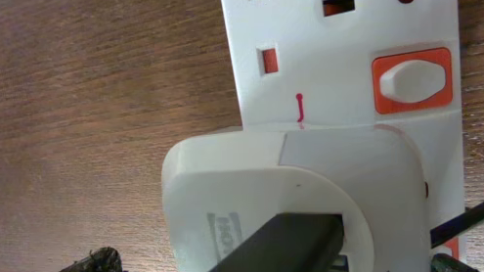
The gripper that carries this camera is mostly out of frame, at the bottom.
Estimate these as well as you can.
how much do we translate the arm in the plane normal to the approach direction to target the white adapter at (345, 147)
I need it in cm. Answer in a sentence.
Move the gripper 1.5 centimetres right and 4.4 centimetres up.
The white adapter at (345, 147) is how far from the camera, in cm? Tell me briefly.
Close to 6.7 centimetres.
